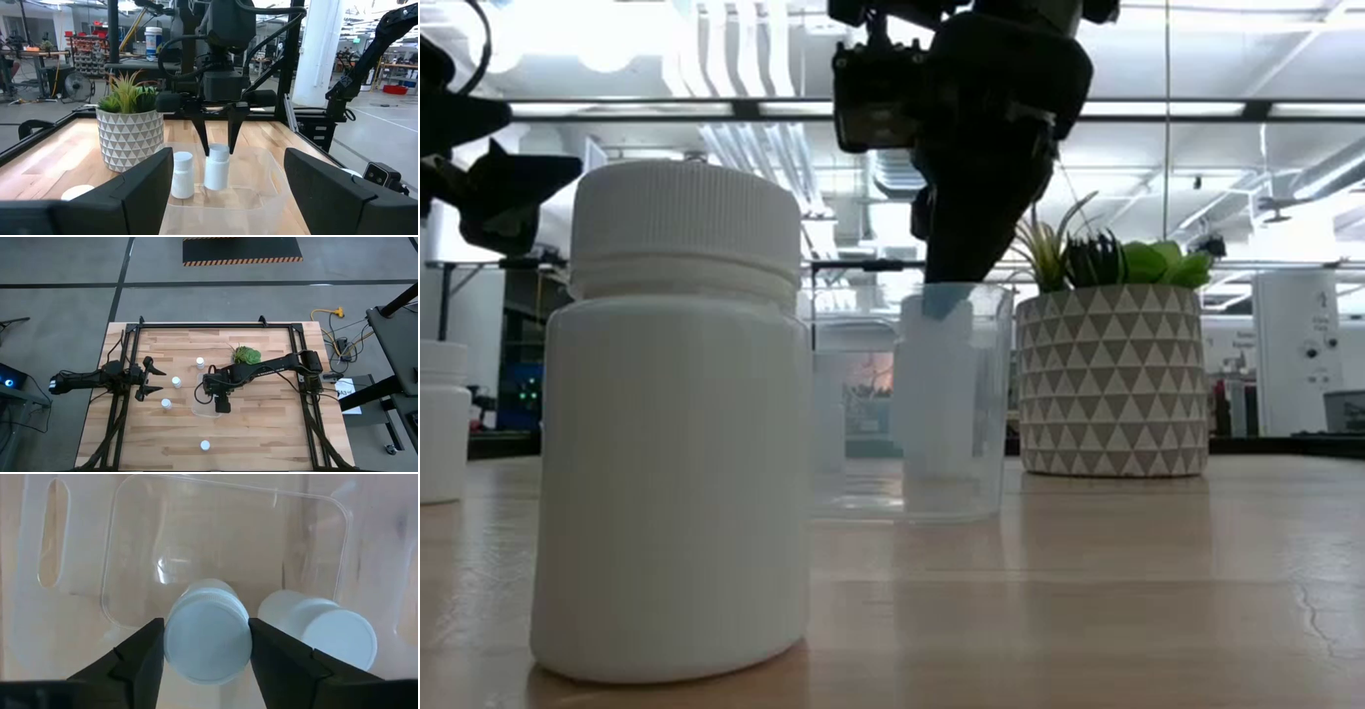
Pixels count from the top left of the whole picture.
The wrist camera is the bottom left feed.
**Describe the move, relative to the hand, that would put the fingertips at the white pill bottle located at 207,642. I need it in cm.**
Left 0.3 centimeters / down 0.1 centimeters / back 0.6 centimeters.

